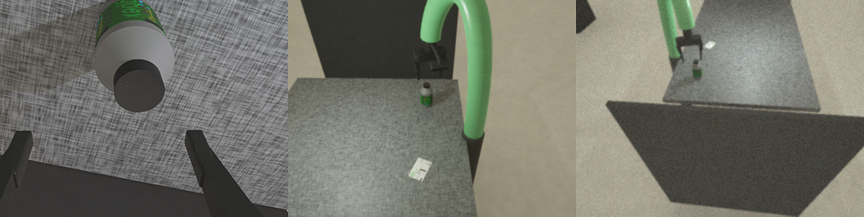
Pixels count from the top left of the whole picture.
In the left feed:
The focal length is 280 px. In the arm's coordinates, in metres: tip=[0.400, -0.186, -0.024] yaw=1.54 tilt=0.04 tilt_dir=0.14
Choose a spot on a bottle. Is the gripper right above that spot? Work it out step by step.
Bottle: pixel (132, 53)
Spot straight below the gripper: (108, 89)
Offset right in the picture ≈ 0.014 m
Offset up in the picture ≈ 0.037 m
Picture right, in the arm's axes = (cos(yaw), sin(yaw)) = (cos(1.54), sin(1.54)) = (0.031, 1.000)
Picture up, in the arm's axes = (-sin(yaw), cos(yaw)) = (-1.000, 0.031)
Move = offset right × picture right + offset up × picture up = 0.014 × (0.031, 1.000) + 0.037 × (-1.000, 0.031) = (-0.037, 0.015) m
Target = tip + move = (0.400, -0.186) + (-0.037, 0.015) = (0.363, -0.171) m
Distance to move = √((-0.037)² + 0.015²) = 0.040 m
Lined up (within 0.02 m)? 0.040 ≥ 0.02, so no
